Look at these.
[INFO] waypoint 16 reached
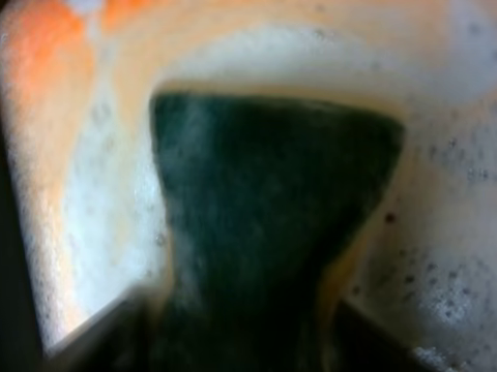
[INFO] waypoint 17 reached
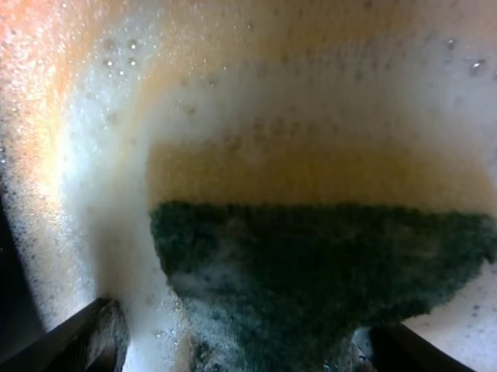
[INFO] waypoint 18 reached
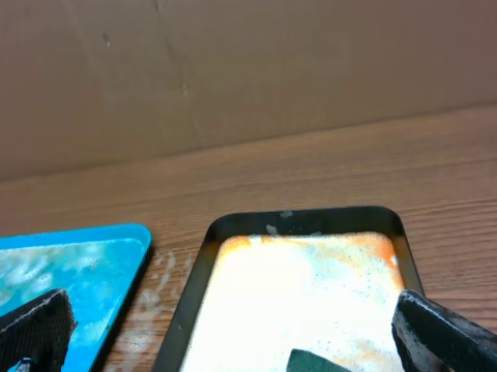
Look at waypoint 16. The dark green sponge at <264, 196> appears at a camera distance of 8.2 centimetres.
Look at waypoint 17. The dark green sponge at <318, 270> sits 7.4 centimetres from the camera.
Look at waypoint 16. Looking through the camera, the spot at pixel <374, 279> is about 9.1 centimetres away.
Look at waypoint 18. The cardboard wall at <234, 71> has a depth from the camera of 57.1 centimetres.
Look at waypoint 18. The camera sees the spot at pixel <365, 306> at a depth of 27.7 centimetres.
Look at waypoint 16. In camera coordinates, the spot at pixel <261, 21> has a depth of 8.4 centimetres.
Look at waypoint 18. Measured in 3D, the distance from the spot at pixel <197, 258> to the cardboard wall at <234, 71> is 36.2 centimetres.
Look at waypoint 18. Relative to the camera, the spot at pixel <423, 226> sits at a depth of 36.0 centimetres.
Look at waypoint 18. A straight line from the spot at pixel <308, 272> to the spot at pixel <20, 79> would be 62.3 centimetres long.
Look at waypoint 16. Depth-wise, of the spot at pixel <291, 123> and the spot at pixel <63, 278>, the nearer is the spot at pixel <291, 123>.
